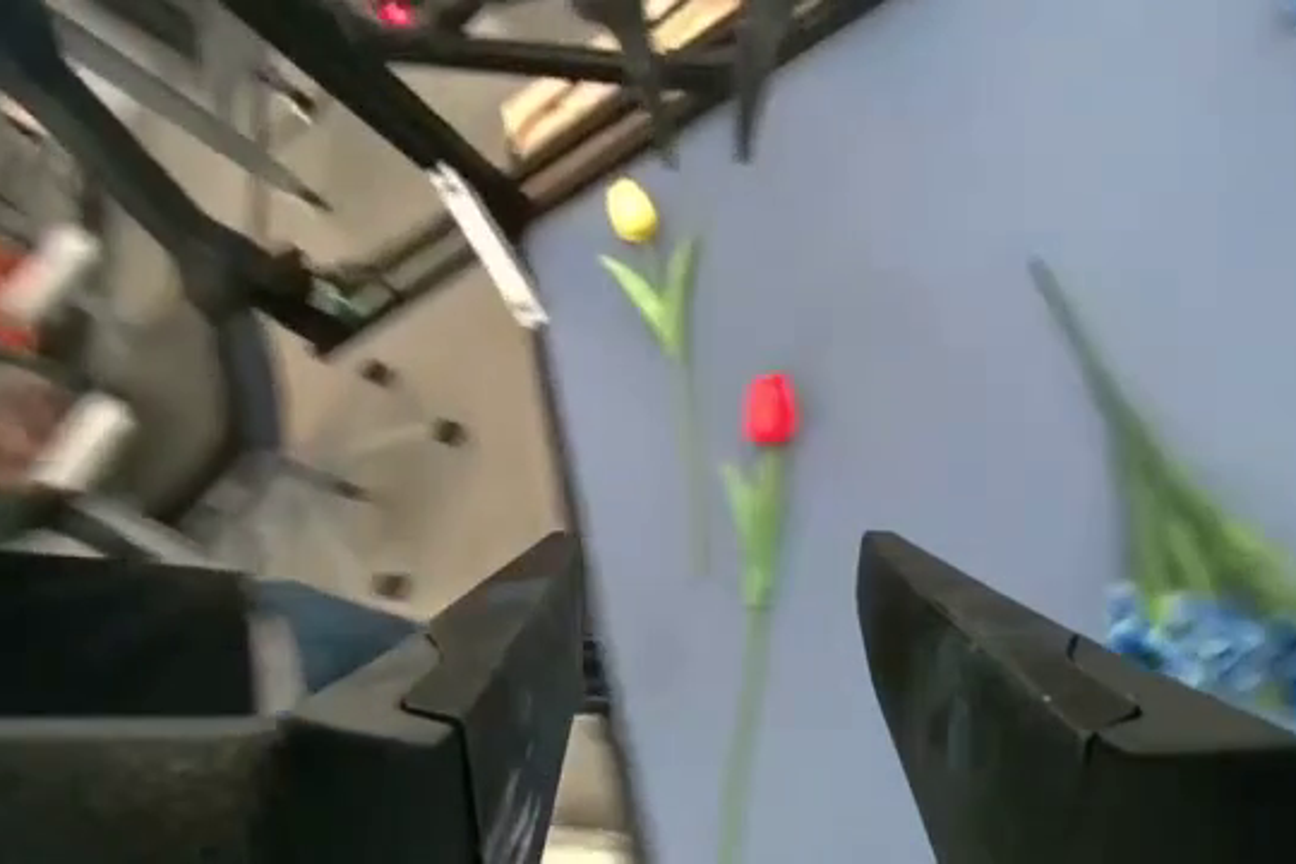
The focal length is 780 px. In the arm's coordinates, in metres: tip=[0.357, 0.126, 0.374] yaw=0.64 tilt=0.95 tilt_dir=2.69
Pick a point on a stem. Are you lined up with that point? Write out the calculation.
Stem: at (754, 656)
Where the gripper would land, going straight down: (1066, 742)
Gap right in the picture: about -0.167 m
Gap up in the picture: about 0.058 m
Picture right, in the arm's axes = (cos(yaw), sin(yaw)) = (cos(0.64), sin(0.64)) = (0.802, 0.597)
Picture up, in the arm's axes = (-sin(yaw), cos(yaw)) = (-0.597, 0.802)
Move = gap right * picture right + gap up * picture up = -0.167 * (0.802, 0.597) + 0.058 * (-0.597, 0.802) = (-0.169, -0.053) m
Goal = tip + move = (0.357, 0.126) + (-0.169, -0.053) = (0.188, 0.073) m
Distance to move = sqrt((-0.169)^2 + (-0.053)^2) = 0.177 m
Lined up (within 0.02 m)? 0.177 >= 0.02, so no
